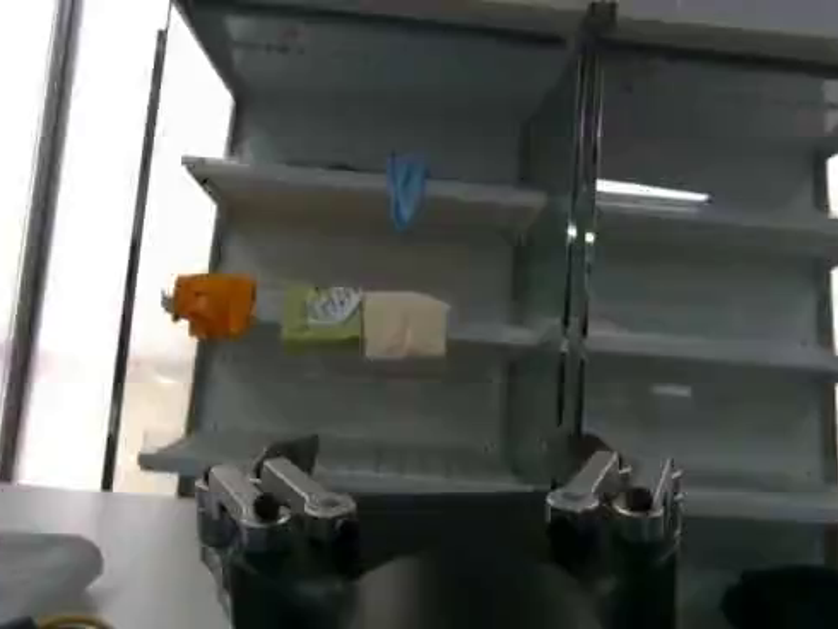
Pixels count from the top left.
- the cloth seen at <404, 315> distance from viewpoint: 1.32 metres.
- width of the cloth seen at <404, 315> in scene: 0.19 metres.
